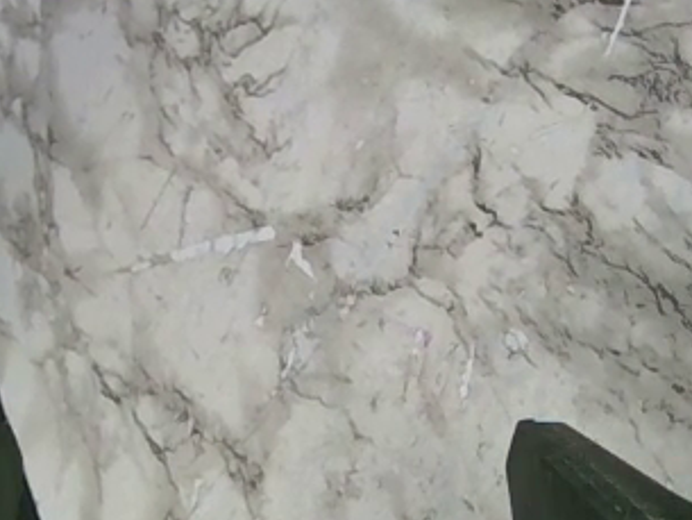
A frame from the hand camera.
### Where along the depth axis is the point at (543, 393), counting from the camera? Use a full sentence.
The range from the camera to the point at (543, 393) is 26.2 centimeters.

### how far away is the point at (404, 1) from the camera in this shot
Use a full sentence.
Relative to the camera, the point at (404, 1) sits at a depth of 34.2 centimeters.

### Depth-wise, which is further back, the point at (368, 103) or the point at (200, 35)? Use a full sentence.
Of the point at (368, 103) and the point at (200, 35), the more remote from the camera is the point at (200, 35).

